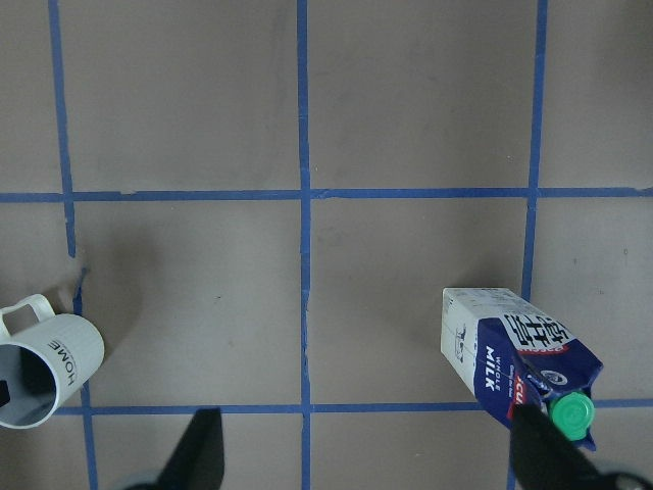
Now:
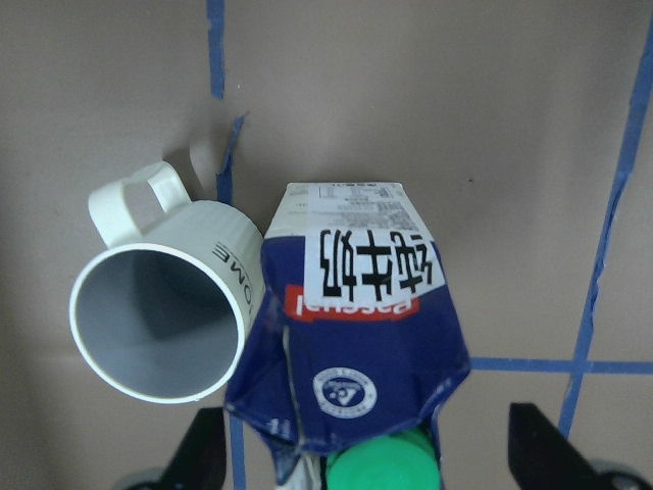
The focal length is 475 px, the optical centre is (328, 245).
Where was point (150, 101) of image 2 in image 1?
[34, 259]
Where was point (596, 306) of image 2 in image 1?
[308, 369]
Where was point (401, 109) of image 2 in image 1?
[175, 260]
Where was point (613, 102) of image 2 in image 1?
[291, 253]
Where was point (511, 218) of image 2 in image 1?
[247, 318]
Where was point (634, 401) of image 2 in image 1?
[347, 432]
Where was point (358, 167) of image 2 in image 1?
[154, 292]
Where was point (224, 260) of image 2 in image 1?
[55, 349]
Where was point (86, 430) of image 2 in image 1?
out of view
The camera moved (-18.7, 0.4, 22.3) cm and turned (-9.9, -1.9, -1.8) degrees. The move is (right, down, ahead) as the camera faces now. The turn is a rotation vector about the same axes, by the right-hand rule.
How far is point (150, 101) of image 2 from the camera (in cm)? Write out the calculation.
In image 1: (34, 259)
Lens distortion: small
Without the rotation = (34, 259) rotated by (9.9, 1.9, 1.8) degrees = (53, 168)
Shift in x = 53 - 150 = -97 px
Pixels from centre = 53 - 328 = -275 px
Depth = (focal length * move right - pixels from centre * move ahead) / shift = (475 * (-18.7) - (-275) * 22.3) / (-97) = (-8882.5 - (-6132.5)) / (-97) = -2750 / (-97) = 28.4 cm
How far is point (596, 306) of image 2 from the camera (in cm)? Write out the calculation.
In image 1: (308, 369)
Lens distortion: small
Without the rotation = (308, 369) rotated by (9.9, 1.9, 1.8) degrees = (322, 284)
Shift in x = 322 - 596 = -274 px
Pixels from centre = 322 - 328 = -6 px
Depth = (focal length * move right - pixels from centre * move ahead) / shift = (475 * (-18.7) - (-6) * 22.3) / (-274) = (-8882.5 - (-133.8)) / (-274) = -8748.7 / (-274) = 31.9 cm
